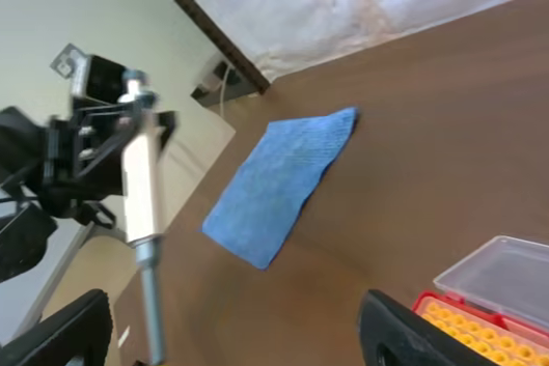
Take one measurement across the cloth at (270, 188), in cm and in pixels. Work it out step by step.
Physical size: about 31.5 cm
Edges: (231, 252), (316, 116)
Apparent size = sqrt((316 - 231)^2 + (252 - 116)^2) = 160 px
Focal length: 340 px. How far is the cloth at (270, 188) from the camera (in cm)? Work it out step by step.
Distance from the camera = focal length * physical size / apparent size = 340 * 31.5 / 160 = 66.9 cm
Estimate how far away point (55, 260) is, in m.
1.410
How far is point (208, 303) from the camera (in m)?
0.574
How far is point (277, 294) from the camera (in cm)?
45.5
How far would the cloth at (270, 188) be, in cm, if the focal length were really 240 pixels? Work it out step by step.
Distance from the camera = focal length * physical size / apparent size = 240 * 31.5 / 160 = 47.2 cm
